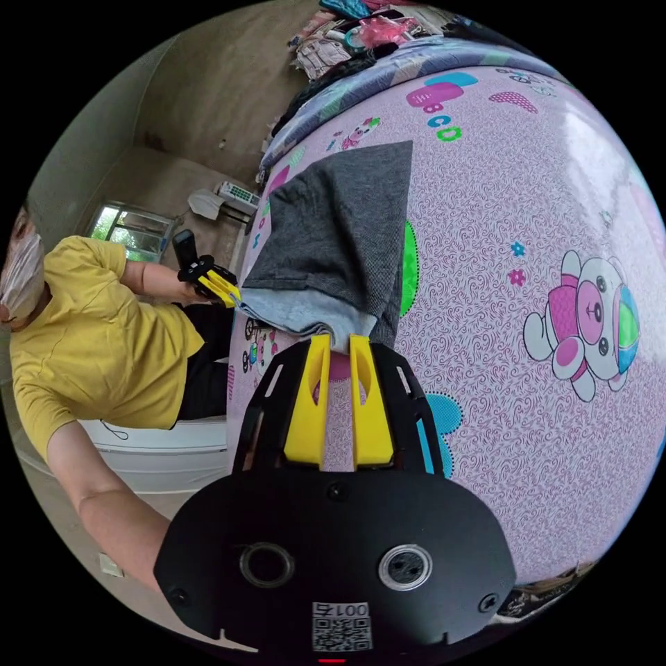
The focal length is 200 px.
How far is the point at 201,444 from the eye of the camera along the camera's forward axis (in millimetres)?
1289

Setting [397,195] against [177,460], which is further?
[177,460]

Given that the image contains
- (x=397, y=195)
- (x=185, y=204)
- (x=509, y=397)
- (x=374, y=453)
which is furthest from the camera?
(x=185, y=204)

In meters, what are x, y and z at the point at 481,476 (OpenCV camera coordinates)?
(0.118, 0.111, 0.110)

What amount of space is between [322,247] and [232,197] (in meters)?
3.017

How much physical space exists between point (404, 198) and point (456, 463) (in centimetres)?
27.6

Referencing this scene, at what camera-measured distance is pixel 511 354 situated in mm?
114

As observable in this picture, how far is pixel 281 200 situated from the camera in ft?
1.139

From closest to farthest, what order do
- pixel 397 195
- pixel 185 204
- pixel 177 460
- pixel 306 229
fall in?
pixel 397 195, pixel 306 229, pixel 177 460, pixel 185 204

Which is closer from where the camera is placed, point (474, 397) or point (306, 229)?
point (474, 397)

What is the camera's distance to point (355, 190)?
0.710 feet

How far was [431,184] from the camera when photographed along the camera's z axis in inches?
6.59

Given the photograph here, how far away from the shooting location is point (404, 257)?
0.610 feet

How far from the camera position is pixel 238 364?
1.451 feet

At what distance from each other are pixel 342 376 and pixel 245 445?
0.155 metres

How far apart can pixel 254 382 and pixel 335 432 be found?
0.229 meters

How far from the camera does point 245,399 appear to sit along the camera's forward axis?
0.394 meters

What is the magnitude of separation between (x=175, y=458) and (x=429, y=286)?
6.321 ft

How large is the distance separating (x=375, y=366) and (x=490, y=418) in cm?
11.3

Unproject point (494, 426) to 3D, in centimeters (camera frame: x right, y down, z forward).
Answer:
(12.3, 6.7, 11.3)

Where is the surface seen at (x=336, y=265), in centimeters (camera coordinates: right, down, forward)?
(0.1, -9.0, 22.8)

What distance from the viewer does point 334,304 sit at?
22.1 cm

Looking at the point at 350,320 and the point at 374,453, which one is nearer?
the point at 374,453
